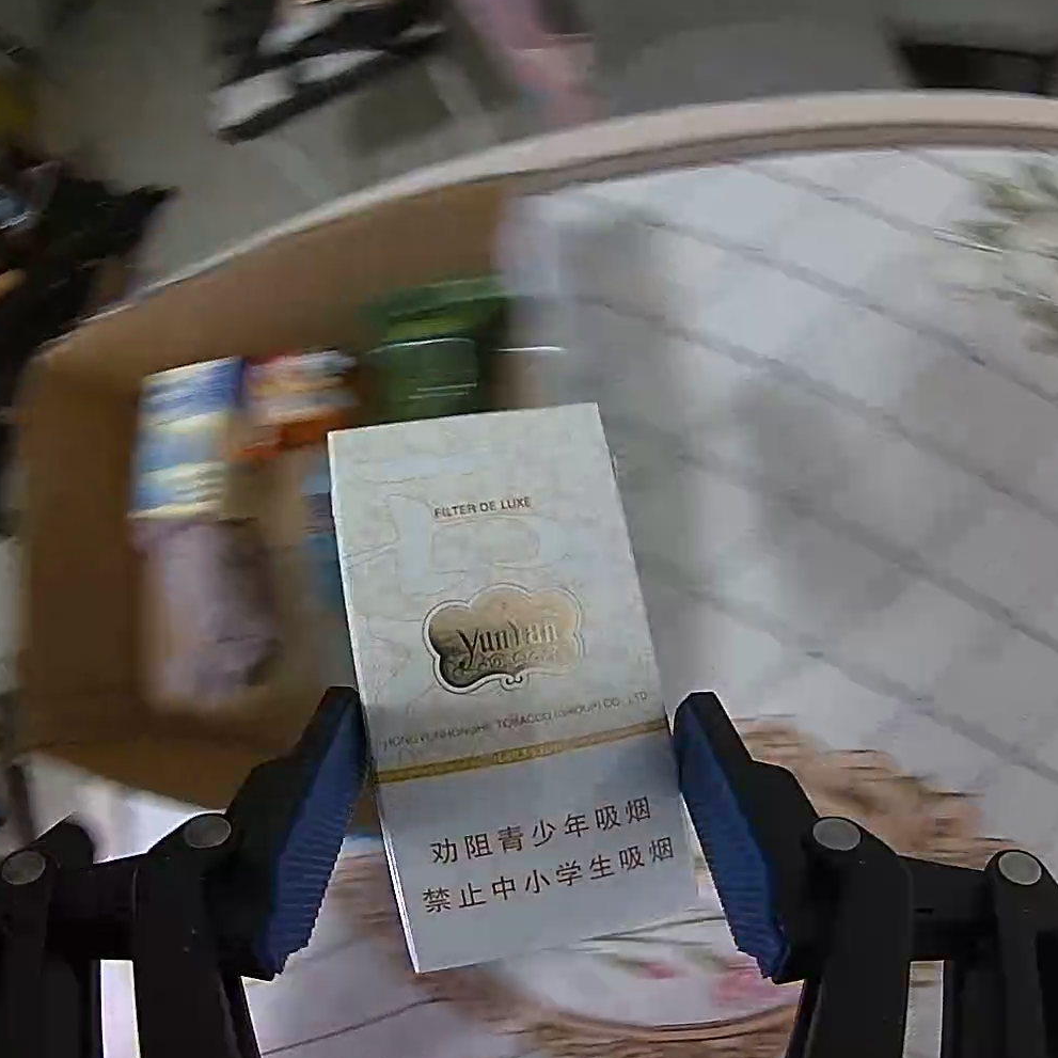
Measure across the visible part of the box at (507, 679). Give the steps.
Actual span ~ 5.6 cm
Edge pixels: (364, 704), (653, 654)
Span in pixels = sqrt((653 - 364)**2 + (704 - 654)**2) = 293 px
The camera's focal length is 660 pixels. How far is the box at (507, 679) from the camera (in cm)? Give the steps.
Depth = focal length * actual span / span in pixels = 660 * 5.6 / 293 = 12.6 cm
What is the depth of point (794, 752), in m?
0.288
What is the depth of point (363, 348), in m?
0.358
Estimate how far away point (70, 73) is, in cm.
210.9
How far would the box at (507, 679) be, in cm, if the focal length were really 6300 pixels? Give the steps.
Depth = focal length * actual span / span in pixels = 6300 * 5.6 / 293 = 120.4 cm
